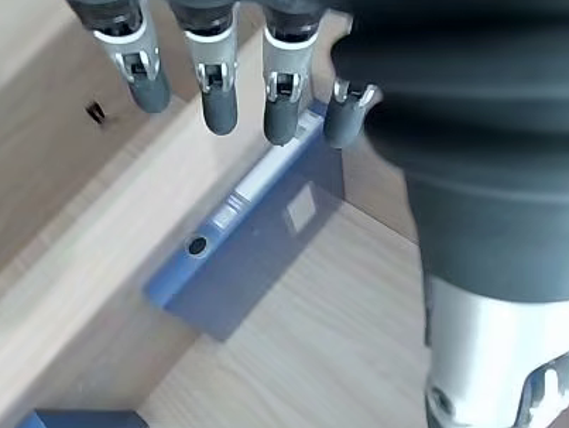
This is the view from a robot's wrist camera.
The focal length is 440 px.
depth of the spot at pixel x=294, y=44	14.1 cm.
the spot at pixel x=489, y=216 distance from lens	6.3 cm.
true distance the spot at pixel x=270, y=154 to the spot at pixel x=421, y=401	36.0 cm.
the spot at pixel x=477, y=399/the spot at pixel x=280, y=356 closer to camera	The spot at pixel x=477, y=399.
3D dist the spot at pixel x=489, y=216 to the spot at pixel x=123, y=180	35.9 cm.
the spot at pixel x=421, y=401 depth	55.3 cm.
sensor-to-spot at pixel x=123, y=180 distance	37.9 cm.
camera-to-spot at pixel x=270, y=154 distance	50.3 cm.
